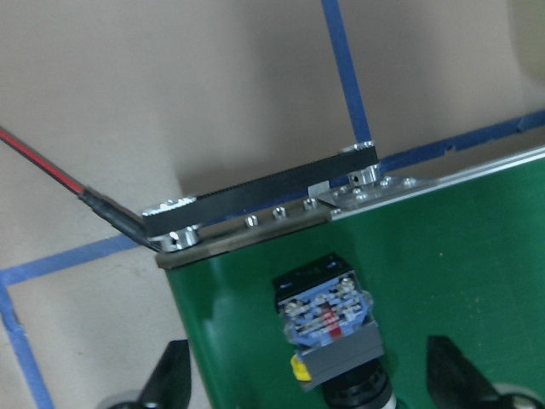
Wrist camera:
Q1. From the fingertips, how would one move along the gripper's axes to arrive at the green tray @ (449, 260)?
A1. right 7.1 cm, up 2.8 cm, forward 3.2 cm

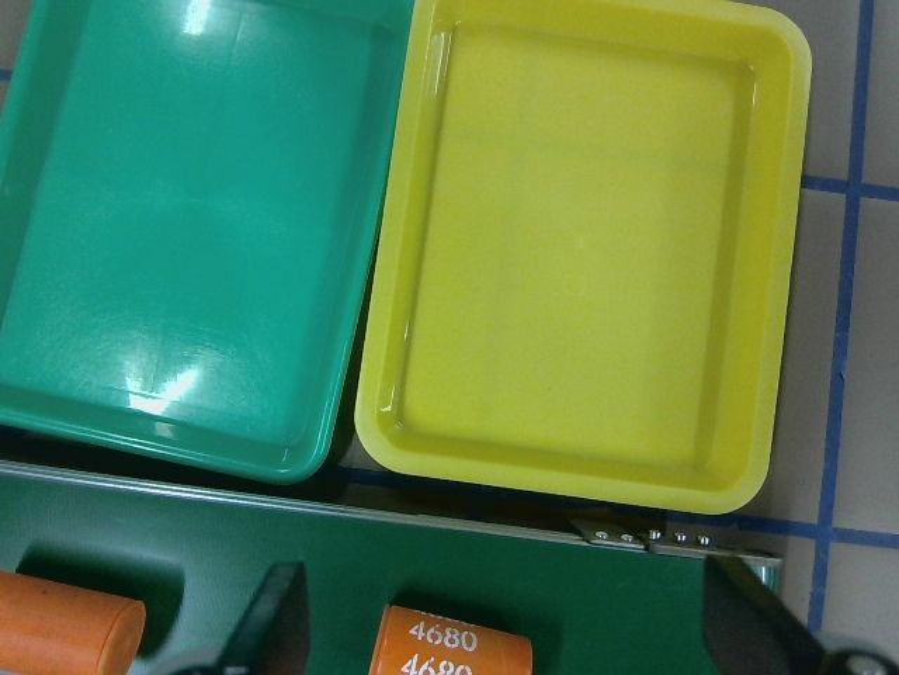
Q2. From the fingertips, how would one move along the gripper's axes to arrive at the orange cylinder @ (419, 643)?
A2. left 3.0 cm, down 12.3 cm, forward 17.2 cm

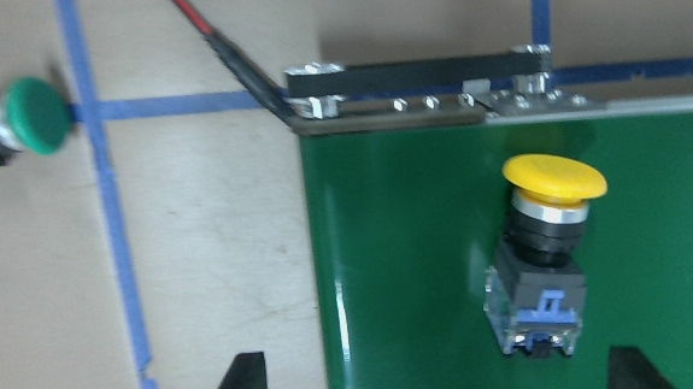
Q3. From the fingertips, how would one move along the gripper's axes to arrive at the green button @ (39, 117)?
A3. left 18.0 cm, up 6.6 cm, forward 11.3 cm

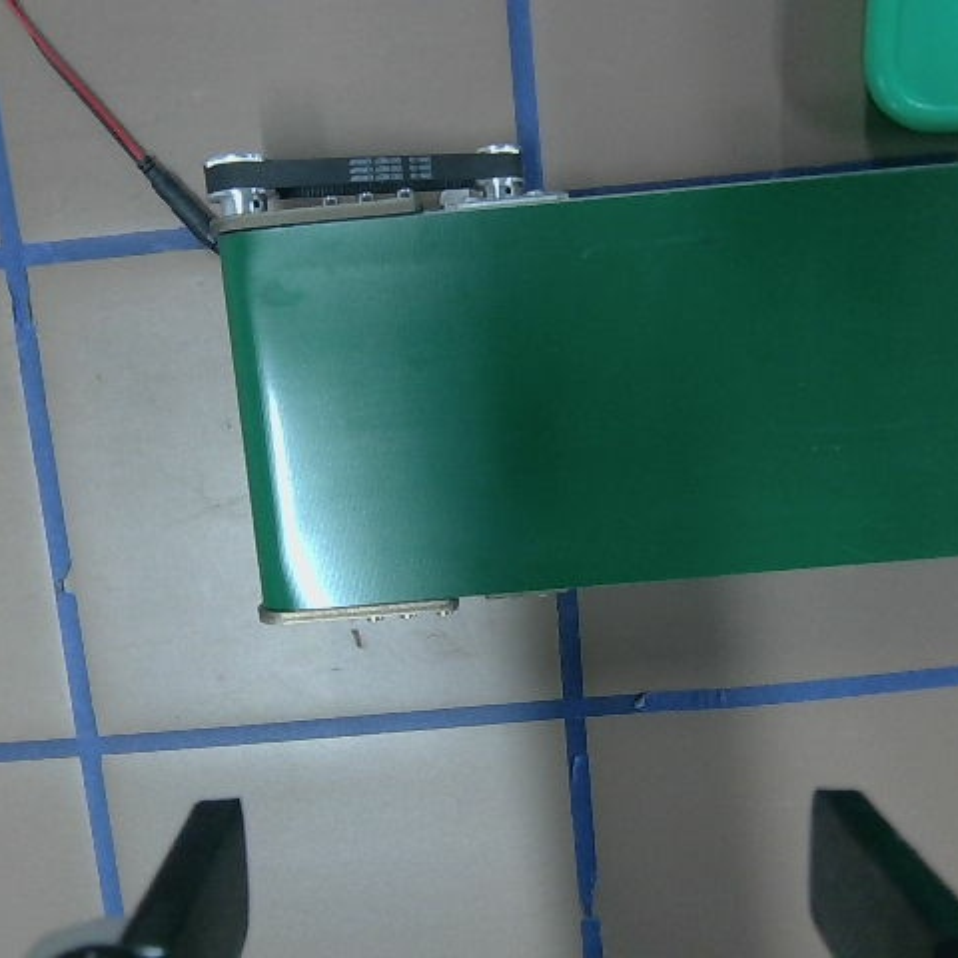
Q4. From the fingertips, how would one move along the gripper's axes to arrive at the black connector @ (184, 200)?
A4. left 13.2 cm, up 15.3 cm, forward 27.0 cm

